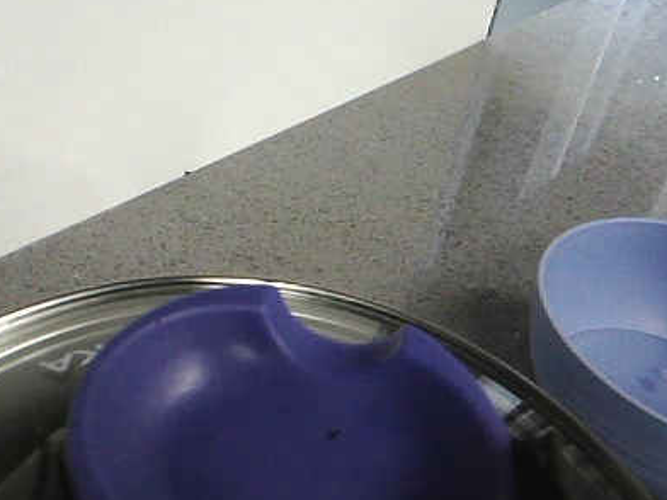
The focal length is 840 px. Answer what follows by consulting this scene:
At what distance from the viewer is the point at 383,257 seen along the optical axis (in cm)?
47.4

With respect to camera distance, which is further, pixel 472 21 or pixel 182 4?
pixel 472 21

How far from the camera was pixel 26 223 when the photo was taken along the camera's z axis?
0.423 m

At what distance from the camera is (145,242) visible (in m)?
0.451

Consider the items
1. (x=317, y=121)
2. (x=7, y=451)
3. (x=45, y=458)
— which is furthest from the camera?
(x=317, y=121)

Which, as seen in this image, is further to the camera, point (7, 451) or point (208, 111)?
point (208, 111)

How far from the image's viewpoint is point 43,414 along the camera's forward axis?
179 mm

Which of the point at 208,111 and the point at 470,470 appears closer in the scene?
the point at 470,470

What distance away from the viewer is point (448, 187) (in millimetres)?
542

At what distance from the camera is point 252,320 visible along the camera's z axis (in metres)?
0.136

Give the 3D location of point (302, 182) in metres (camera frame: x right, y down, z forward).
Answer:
(-0.020, -0.042, 0.524)

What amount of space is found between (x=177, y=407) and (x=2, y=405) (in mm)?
71

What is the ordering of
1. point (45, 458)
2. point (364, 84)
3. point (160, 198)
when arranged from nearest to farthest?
1. point (45, 458)
2. point (160, 198)
3. point (364, 84)

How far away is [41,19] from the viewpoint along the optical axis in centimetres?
36.9

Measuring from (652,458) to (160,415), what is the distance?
10.03 inches

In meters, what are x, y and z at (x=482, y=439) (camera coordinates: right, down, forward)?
(0.022, 0.028, 0.123)

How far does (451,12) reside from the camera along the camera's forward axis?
26.65 inches

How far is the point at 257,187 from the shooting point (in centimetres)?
51.2

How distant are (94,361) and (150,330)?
1.0 centimetres

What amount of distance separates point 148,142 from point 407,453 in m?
0.371

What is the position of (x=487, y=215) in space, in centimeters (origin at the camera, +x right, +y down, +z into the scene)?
(9.5, -2.2, 52.4)
